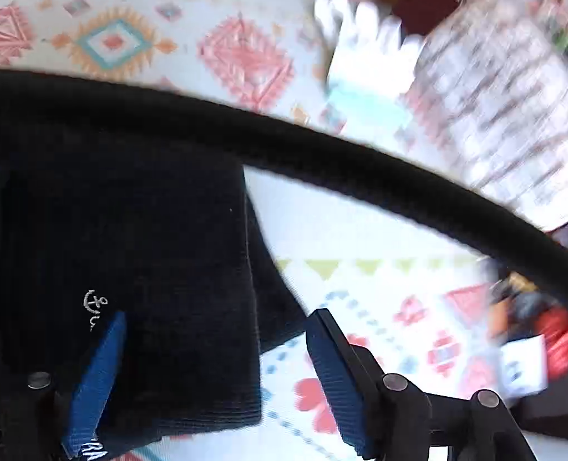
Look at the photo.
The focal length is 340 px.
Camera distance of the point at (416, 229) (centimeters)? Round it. 26
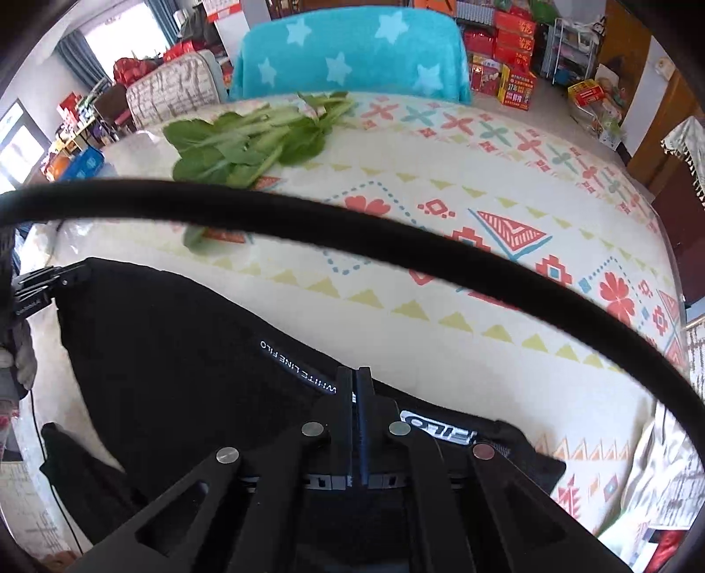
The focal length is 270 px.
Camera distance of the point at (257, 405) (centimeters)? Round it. 15
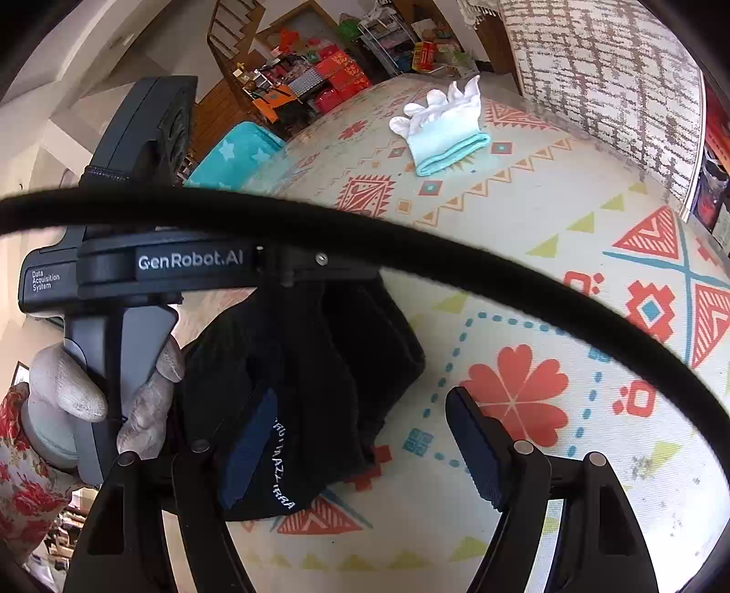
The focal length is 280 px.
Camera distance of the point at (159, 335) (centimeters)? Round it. 12
